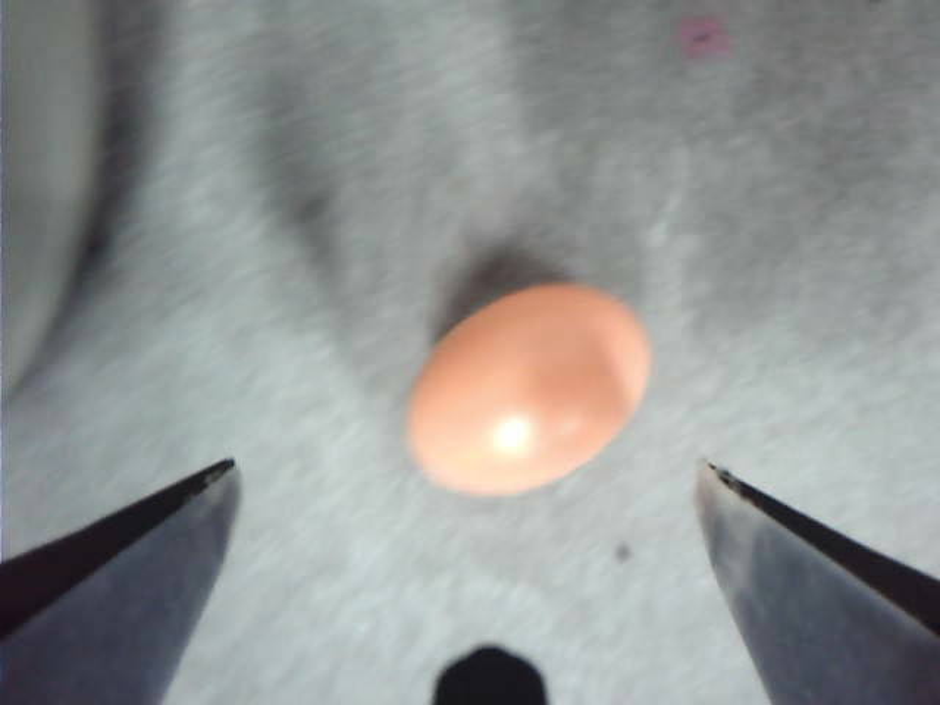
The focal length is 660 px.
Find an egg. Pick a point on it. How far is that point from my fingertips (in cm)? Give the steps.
Where the fingertips would meet: at (487, 509), depth ≈ 12.3 cm
Egg: at (533, 382), depth ≈ 13.9 cm
Ahead = object depth - fingertip depth = 13.9 - 12.3 = 1.6 cm
Right of the fingertips ≈ 1.0 cm
Down from the fingertips ≈ -2.3 cm
Straight-line distance = sqrt(ahead^2 + right^2 + down^2) = sqrt(1.6^2 + 1.0^2 + (-2.3)^2) = 3.0 cm
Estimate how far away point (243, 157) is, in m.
0.168
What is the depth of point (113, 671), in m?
0.090
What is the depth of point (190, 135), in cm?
16.8
